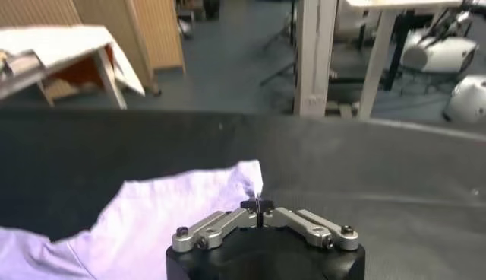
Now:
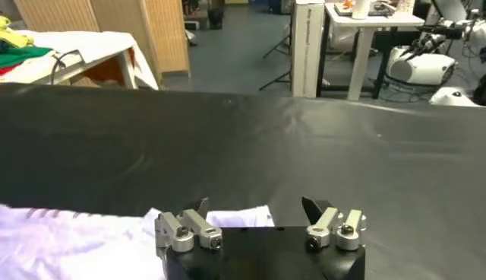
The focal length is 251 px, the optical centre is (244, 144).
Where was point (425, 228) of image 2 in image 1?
out of view
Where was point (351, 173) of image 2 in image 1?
out of view
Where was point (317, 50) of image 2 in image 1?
[328, 40]
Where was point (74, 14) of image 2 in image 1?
[53, 8]
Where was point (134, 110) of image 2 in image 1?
[78, 146]
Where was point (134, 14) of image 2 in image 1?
[119, 6]
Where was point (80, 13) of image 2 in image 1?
[59, 6]
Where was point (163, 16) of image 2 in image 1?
[153, 7]
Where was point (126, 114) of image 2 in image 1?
[64, 154]
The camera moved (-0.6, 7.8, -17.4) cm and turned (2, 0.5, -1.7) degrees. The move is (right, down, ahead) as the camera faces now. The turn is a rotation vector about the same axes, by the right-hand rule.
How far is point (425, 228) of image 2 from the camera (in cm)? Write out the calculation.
Match in image 1: out of view, so can't triangulate
Estimated depth ≈ 26.8 cm
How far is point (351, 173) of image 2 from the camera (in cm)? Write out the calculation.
Match in image 1: out of view, so can't triangulate
Estimated depth ≈ 34.2 cm
